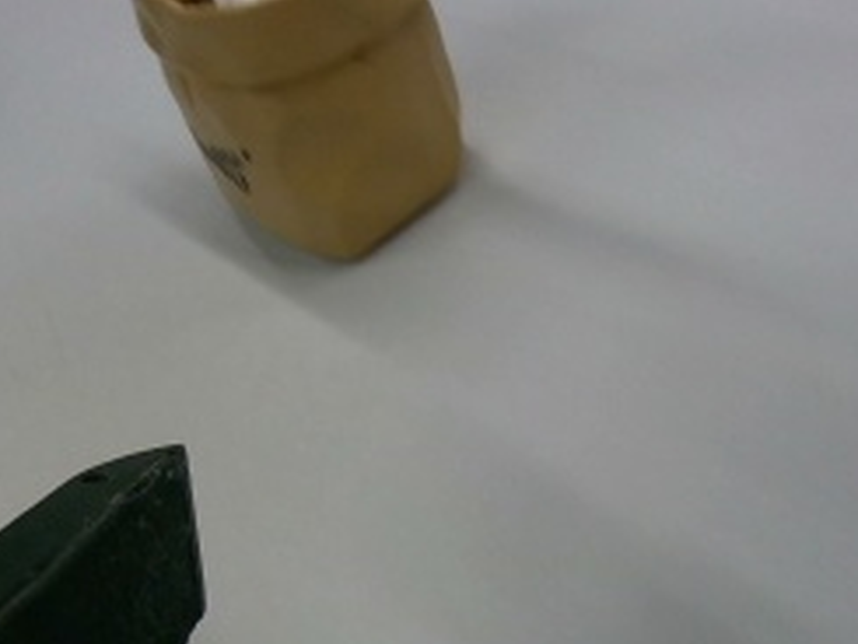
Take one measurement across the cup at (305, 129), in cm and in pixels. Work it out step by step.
Physical size ≈ 7.1 cm
Opposite edges: (190, 129), (460, 129)
Size in pixels = 460 - 190 = 270 px
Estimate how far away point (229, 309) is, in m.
0.221
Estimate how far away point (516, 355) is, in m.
0.195
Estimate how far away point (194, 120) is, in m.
0.197
